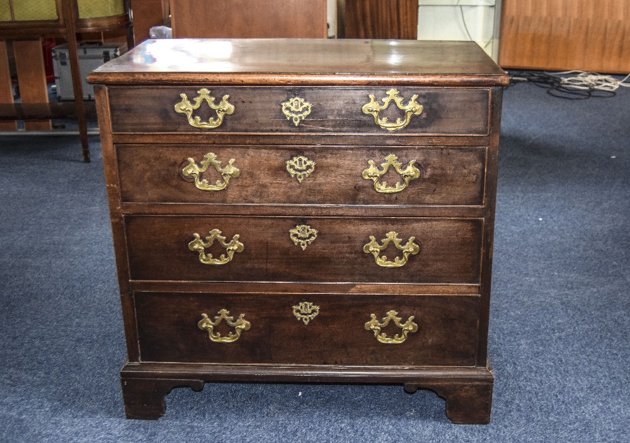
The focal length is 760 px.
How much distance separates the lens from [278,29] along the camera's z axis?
2775mm

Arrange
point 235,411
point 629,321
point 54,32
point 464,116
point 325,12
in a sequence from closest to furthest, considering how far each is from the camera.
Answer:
point 464,116
point 235,411
point 629,321
point 325,12
point 54,32

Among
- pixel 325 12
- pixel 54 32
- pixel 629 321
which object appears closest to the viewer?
pixel 629 321

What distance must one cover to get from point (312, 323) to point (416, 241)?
0.99 ft

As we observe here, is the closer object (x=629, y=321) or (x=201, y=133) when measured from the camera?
(x=201, y=133)

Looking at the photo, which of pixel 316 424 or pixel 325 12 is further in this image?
pixel 325 12

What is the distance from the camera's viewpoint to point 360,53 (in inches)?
68.1

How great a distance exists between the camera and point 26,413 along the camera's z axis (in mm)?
1771

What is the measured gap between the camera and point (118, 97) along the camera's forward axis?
1521 mm

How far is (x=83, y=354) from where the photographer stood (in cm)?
203

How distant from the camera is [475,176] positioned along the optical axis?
1552mm

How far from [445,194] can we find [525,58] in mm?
4090

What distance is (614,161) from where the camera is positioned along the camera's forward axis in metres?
3.49

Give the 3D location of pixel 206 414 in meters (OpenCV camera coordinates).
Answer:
(-0.25, 0.46, 1.78)

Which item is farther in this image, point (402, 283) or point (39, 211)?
point (39, 211)

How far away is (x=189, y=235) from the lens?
163 cm

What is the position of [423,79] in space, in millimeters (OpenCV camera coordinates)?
(211, -277, 1470)

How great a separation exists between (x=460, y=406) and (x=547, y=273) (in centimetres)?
87

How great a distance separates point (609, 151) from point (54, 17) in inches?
105

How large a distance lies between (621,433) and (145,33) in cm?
394

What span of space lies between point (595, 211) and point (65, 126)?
109 inches

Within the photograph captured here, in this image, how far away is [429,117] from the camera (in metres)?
1.51

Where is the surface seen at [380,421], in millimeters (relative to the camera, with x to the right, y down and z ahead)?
(151, 465, 1754)
